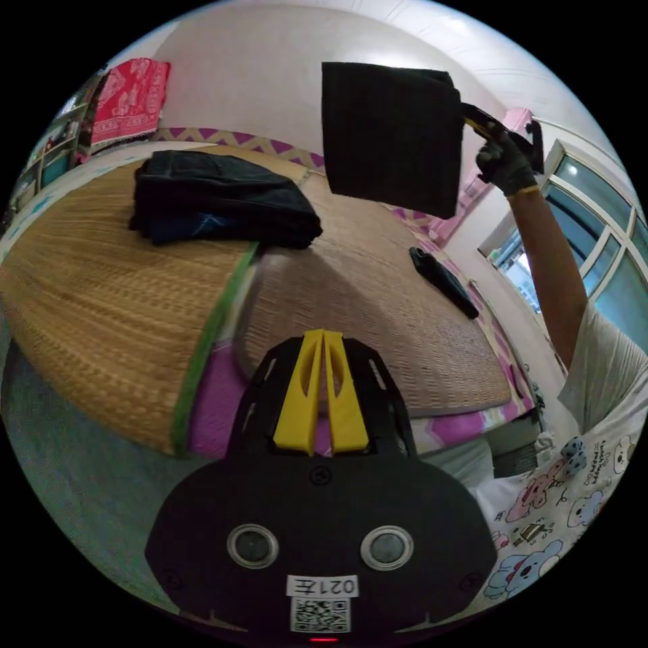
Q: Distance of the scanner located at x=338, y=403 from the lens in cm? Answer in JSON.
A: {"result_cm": null}
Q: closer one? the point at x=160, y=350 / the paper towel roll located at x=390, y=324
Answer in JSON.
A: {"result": null}
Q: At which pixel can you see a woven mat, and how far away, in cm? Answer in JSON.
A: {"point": [378, 316], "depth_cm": 37.7}
